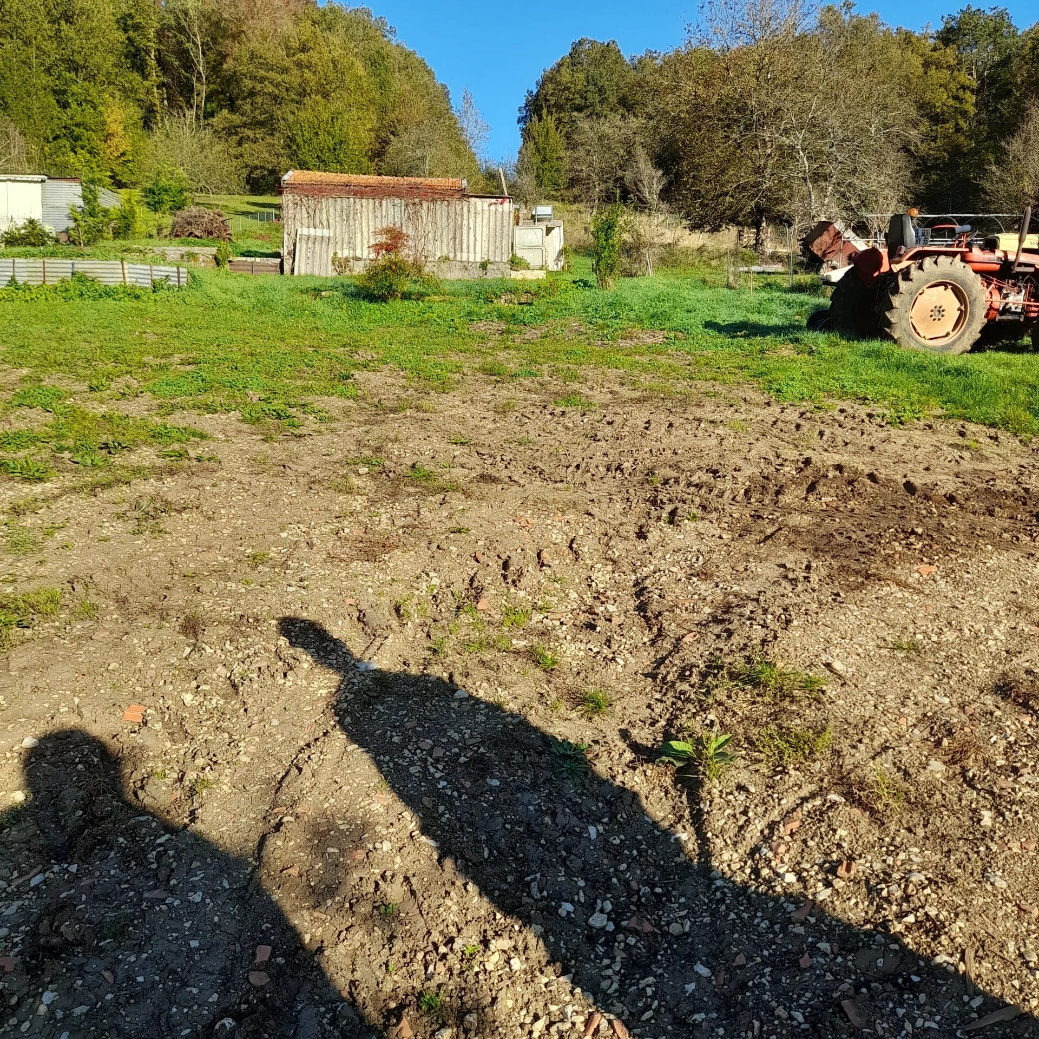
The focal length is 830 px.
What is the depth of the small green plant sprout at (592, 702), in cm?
391.2
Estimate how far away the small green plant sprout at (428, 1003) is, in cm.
246.3
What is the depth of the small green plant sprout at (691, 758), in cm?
347.1
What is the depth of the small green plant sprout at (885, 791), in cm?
322.1
